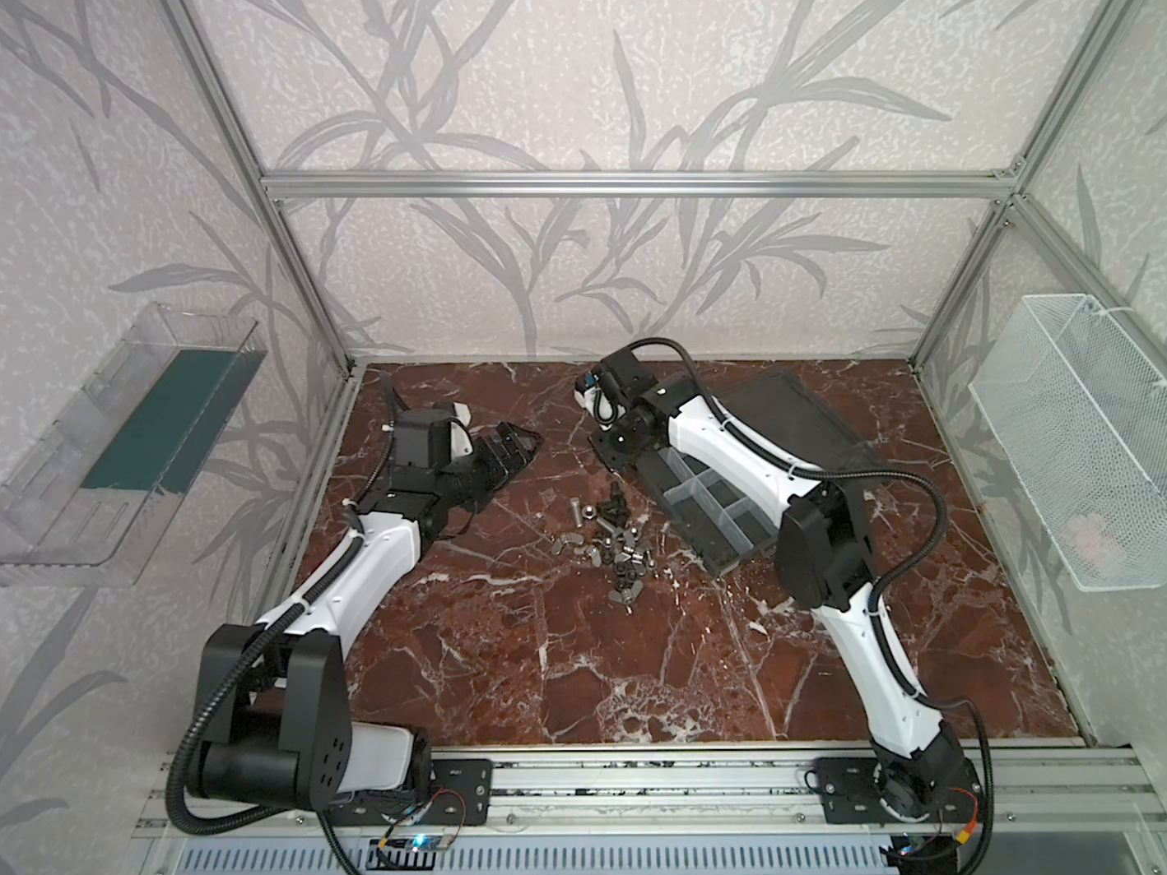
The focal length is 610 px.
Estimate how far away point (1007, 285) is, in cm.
102.8
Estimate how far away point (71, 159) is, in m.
0.65
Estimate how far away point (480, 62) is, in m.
0.85
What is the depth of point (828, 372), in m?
1.23
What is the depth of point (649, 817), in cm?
74.4
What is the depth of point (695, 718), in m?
0.81
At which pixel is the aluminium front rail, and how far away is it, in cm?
(524, 794), 76.6 cm
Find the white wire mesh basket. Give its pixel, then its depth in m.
(1150, 509), 0.615 m
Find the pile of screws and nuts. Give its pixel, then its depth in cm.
(607, 539), 96.9 cm
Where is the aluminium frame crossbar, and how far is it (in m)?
(309, 182), 0.962 m
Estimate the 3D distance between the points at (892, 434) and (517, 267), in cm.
76.2
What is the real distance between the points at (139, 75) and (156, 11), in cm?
9.2
